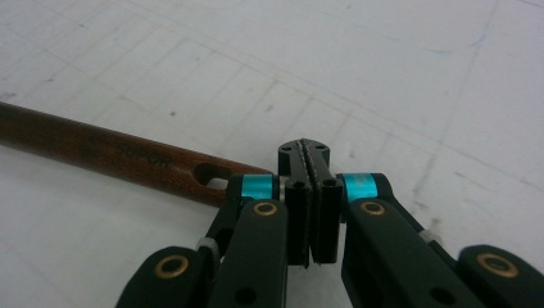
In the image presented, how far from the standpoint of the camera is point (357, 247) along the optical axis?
0.063 m

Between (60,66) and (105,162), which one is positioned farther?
(60,66)

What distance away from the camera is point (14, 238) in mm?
101

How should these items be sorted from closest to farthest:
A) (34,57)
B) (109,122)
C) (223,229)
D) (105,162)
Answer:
(223,229) → (105,162) → (109,122) → (34,57)

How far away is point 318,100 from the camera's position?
5.13 inches

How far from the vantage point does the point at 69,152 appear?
0.106 m

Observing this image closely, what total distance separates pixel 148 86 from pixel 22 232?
77mm

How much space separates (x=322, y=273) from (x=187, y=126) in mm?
82

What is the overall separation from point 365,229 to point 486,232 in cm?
7.3

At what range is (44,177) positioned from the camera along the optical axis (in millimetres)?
113

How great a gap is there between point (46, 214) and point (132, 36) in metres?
0.100

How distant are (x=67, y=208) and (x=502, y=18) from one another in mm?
237

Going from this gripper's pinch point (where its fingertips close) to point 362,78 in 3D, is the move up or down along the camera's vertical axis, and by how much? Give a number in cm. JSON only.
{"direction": "up", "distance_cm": 4.3}

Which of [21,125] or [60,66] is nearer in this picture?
[21,125]

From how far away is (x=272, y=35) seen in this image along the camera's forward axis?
0.152m

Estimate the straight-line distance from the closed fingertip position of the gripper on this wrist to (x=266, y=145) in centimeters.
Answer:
1.7

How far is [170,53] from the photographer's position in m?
0.146

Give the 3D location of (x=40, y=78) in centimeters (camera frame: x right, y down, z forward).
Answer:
(-11.6, -3.7, 13.8)

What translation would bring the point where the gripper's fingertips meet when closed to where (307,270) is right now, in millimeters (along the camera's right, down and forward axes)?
(3, 33, -17)

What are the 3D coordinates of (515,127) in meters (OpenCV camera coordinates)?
(0.108, -0.011, 0.122)

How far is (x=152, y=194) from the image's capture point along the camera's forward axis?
0.109 m

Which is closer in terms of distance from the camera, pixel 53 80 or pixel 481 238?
pixel 481 238

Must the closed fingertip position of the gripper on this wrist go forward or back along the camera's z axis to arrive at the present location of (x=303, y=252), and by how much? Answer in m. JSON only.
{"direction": "back", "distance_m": 0.038}

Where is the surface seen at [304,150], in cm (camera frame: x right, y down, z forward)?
(1.0, -0.1, 9.0)

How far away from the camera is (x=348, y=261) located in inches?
2.74

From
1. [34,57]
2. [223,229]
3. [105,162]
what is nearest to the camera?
[223,229]

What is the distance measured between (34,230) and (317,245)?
0.105 m
